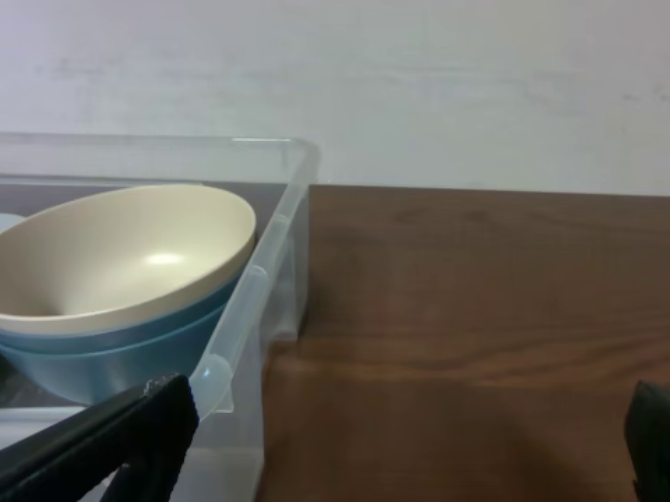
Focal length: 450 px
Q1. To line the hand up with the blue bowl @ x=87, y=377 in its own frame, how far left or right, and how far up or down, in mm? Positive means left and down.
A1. [+172, +93]

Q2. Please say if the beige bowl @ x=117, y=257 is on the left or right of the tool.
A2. left

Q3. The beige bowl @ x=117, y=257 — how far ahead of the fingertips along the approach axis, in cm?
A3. 22.7

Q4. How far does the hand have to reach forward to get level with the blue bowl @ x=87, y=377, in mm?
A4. 120

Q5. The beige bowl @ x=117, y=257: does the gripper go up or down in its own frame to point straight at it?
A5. down

